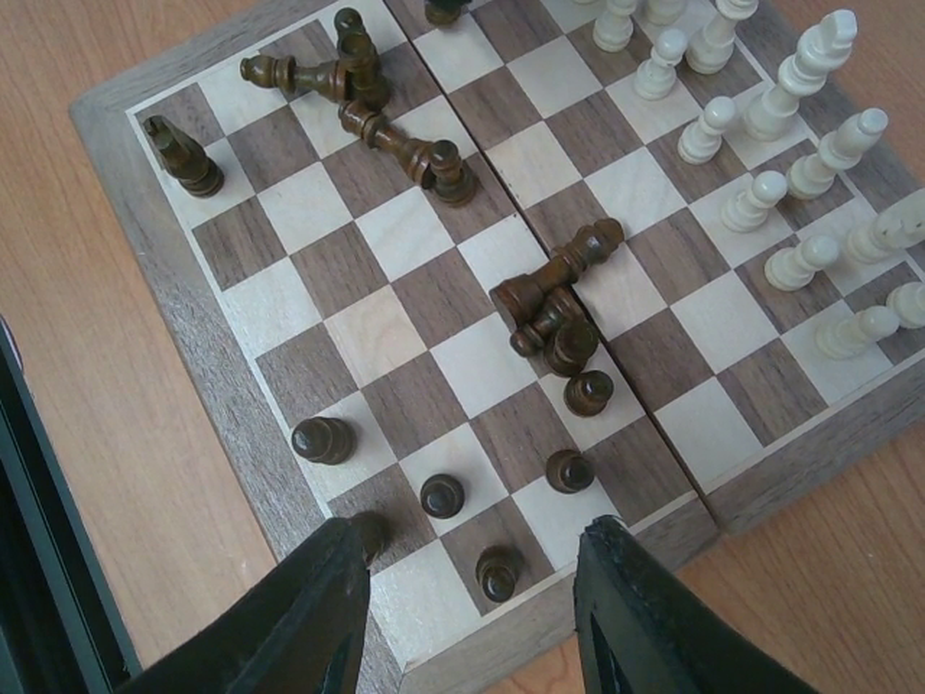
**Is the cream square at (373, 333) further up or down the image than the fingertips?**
up

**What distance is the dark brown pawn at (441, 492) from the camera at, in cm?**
approx. 18.0 cm

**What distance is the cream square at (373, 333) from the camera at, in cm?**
approx. 21.7 cm

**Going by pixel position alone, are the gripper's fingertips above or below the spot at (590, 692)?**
above

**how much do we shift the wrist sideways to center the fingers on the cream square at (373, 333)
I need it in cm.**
left by 3.8 cm

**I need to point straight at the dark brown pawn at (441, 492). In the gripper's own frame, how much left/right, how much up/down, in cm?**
left by 0.9 cm, down by 4.8 cm

